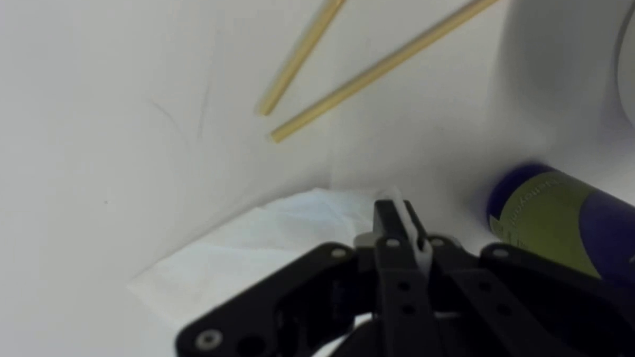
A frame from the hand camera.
(1) What is the true 3D distance from the bottle located at 550,209 to the table located at 86,125?
(A) 222 mm
(B) 111 mm
Solution: (A) 222 mm
(2) I need to know if the paper towel located at 276,231 is closer than 500 mm to the camera.
(A) Yes
(B) No
Solution: (A) Yes
(3) For this image, is the camera closer to pixel 199,167 or not, when compared with pixel 132,13?
(A) Yes
(B) No
Solution: (B) No
